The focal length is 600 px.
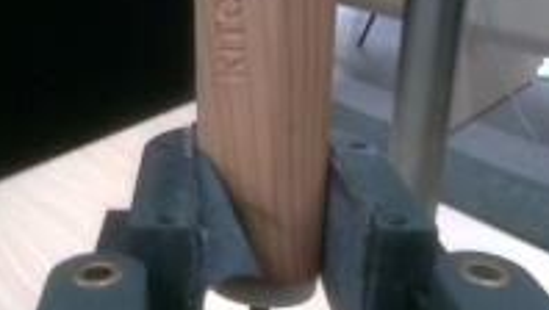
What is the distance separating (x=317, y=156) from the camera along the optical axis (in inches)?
3.75

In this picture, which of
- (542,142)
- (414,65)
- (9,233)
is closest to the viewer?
(414,65)

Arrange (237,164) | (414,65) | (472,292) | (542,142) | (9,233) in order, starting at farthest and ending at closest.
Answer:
1. (542,142)
2. (9,233)
3. (414,65)
4. (237,164)
5. (472,292)

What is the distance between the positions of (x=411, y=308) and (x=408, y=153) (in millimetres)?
142

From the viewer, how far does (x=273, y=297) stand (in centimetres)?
9.9

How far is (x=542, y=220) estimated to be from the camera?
169.6 centimetres

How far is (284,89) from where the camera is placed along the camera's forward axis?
90 mm

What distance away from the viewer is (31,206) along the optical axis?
22.84 inches

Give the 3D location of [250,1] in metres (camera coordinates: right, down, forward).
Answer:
(-0.004, -0.022, 0.086)

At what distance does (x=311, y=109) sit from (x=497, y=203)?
177.7cm

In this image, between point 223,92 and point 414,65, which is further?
point 414,65

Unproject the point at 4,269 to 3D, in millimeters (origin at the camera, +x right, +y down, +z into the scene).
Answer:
(-234, 100, 500)

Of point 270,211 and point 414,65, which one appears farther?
point 414,65

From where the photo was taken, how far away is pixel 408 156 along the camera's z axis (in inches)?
8.62

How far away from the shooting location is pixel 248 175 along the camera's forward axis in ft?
0.306

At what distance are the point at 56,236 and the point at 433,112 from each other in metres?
0.425

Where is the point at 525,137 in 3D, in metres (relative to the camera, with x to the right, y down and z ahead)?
(0.798, -0.060, 2.050)

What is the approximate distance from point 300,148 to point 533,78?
2437mm

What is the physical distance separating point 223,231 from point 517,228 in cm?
170.9

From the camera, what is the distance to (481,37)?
1816mm

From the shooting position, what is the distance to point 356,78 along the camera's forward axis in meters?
2.340

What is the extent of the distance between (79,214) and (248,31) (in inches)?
20.56

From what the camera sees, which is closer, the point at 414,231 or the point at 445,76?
the point at 414,231
